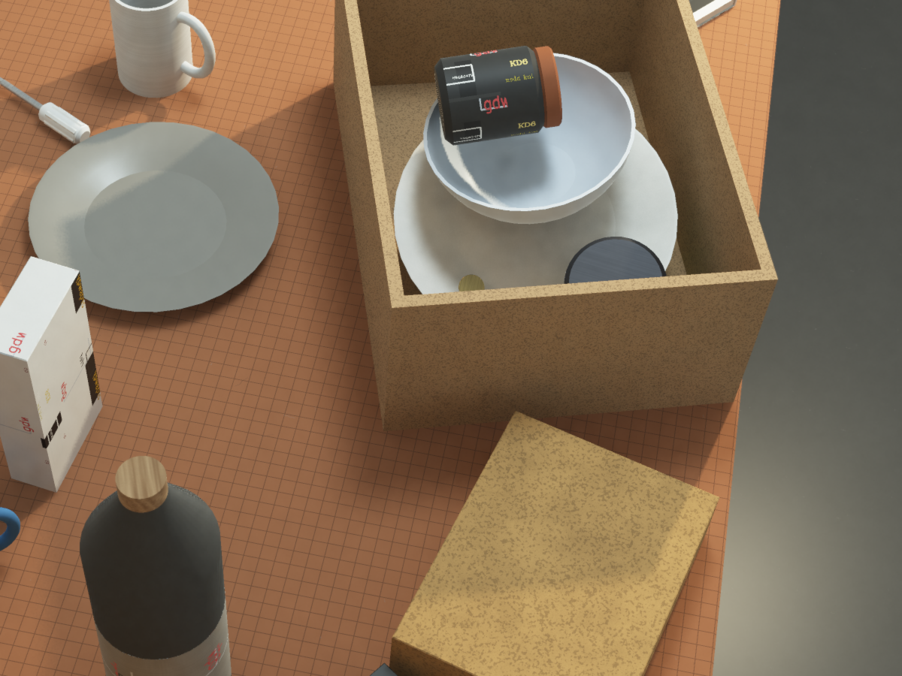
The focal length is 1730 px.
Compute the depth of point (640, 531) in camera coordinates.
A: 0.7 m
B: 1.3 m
B

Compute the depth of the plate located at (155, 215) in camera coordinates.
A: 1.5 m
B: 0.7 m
A

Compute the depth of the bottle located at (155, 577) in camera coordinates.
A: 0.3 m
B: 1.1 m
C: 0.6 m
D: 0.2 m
B

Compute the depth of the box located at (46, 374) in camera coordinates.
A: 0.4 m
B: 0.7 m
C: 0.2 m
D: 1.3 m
D

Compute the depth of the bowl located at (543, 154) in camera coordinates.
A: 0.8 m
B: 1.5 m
B

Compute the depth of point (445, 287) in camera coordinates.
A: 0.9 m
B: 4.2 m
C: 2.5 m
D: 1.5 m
D

